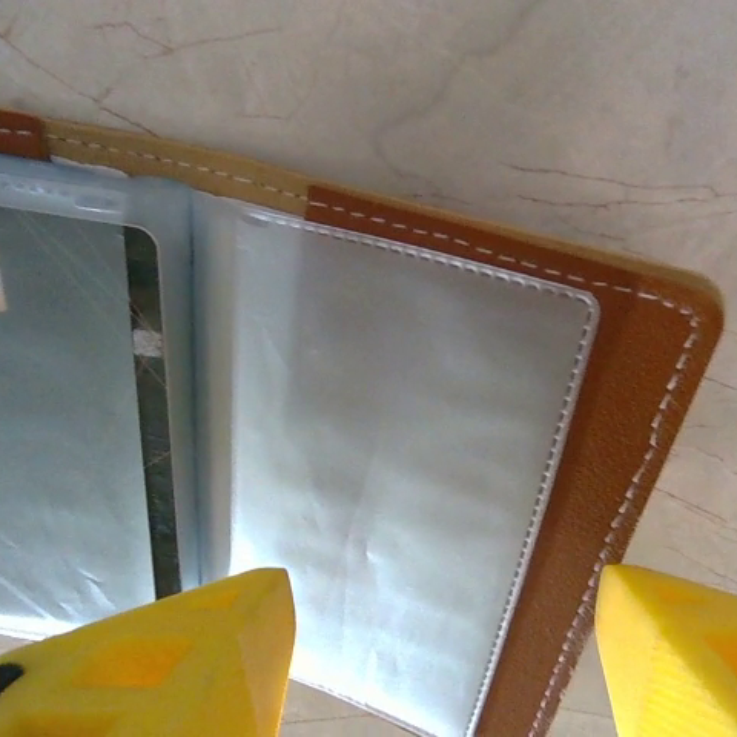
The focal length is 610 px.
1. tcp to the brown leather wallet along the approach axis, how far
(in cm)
1.1
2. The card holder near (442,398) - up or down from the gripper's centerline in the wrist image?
up
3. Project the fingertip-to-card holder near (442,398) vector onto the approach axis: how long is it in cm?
1.4
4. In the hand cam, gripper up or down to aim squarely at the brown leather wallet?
up
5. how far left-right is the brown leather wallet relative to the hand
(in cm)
right: 3.0
